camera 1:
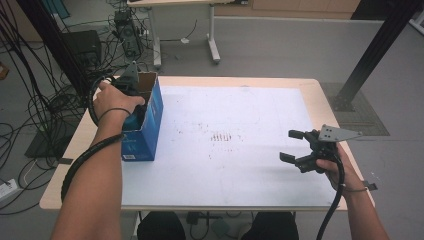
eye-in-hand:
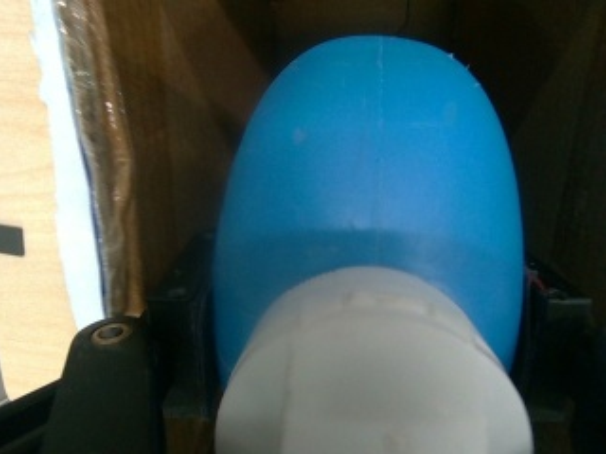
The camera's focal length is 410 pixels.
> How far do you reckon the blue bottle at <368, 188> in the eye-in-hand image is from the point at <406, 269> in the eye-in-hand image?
1.6 cm
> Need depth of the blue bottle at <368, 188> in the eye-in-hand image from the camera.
7.3 cm
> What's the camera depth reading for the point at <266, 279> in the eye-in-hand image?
7.6 cm
